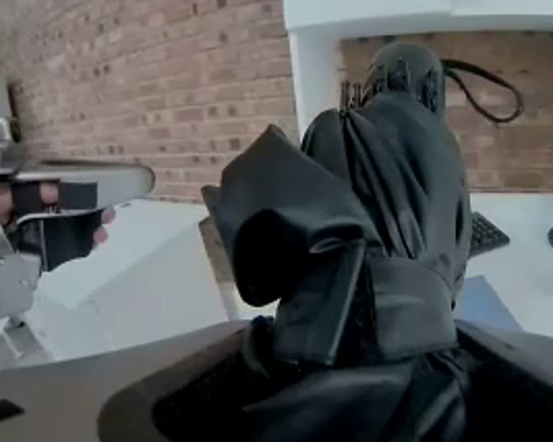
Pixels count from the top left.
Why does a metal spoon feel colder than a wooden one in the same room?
Metal conducts heat away from your hand faster than wood does.
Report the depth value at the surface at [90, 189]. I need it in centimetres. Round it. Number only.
23
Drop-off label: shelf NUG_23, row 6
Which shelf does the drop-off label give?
Shelf NUG_23
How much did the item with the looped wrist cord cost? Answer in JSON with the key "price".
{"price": "can't tell from the photo"}
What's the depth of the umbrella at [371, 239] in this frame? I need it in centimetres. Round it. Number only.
9
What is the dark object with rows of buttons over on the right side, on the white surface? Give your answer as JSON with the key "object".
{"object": "keyboard"}
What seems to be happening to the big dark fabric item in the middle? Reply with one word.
Folding
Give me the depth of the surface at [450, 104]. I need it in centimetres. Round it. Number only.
70
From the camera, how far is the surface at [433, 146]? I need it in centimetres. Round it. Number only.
10
